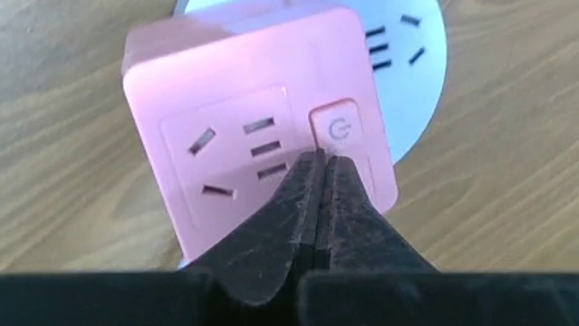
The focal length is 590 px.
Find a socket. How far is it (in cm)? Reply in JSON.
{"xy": [244, 84], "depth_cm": 13.5}
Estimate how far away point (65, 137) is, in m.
0.211
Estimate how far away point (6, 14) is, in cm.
19.7
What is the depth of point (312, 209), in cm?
10.4
